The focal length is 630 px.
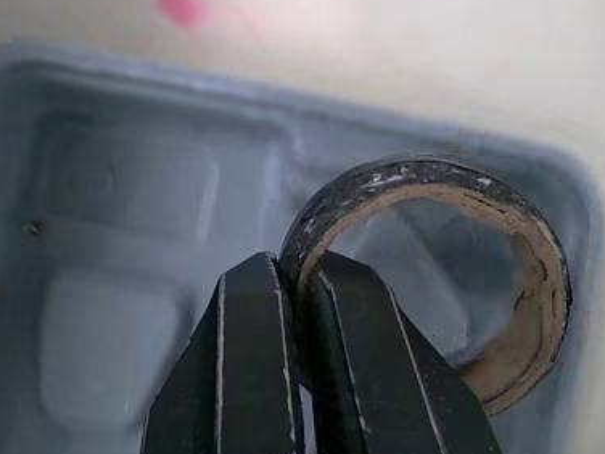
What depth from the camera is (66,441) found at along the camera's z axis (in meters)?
0.12

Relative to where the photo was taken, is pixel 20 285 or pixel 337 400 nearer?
pixel 337 400

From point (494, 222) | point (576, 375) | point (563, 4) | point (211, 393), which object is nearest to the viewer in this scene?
point (211, 393)

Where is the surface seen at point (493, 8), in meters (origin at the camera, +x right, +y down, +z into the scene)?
(0.039, -0.045, 0.136)

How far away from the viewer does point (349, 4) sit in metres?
0.13

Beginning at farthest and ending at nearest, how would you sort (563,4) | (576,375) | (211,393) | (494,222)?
(563,4) > (576,375) > (494,222) > (211,393)

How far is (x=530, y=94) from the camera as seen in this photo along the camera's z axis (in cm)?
13.6

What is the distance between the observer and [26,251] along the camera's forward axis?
117mm

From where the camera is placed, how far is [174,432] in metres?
0.06

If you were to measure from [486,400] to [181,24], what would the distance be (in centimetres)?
9.1

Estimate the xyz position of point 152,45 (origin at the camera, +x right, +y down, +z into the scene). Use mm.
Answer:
(-31, -37, 128)

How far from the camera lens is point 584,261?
0.377ft

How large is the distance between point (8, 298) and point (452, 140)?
88 millimetres

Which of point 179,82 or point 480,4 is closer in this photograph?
point 179,82

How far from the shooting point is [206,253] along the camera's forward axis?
0.12m

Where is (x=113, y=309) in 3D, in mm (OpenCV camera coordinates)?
(-37, 16, 119)

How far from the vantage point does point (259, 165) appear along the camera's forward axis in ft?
0.39

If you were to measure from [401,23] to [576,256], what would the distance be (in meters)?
0.06

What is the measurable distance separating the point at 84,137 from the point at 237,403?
0.243ft

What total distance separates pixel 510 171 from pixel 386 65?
35mm

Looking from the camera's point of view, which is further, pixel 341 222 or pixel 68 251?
pixel 68 251

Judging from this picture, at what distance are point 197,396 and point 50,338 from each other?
6.4 cm

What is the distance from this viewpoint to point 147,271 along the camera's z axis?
0.12 metres
